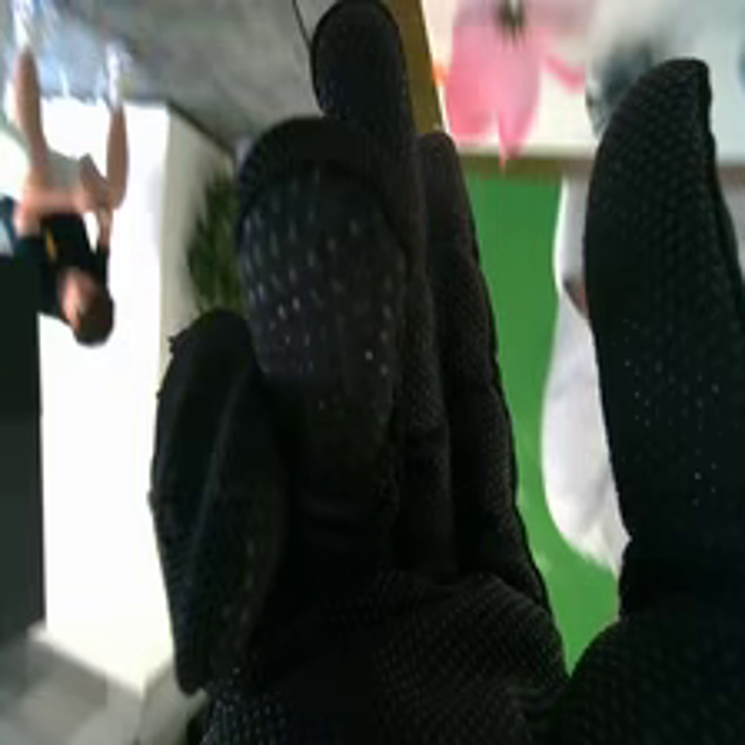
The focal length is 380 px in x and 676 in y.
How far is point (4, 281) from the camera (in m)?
0.587
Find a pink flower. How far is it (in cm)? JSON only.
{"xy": [500, 48], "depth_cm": 20.2}
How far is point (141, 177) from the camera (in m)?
2.455
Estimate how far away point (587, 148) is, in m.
0.273
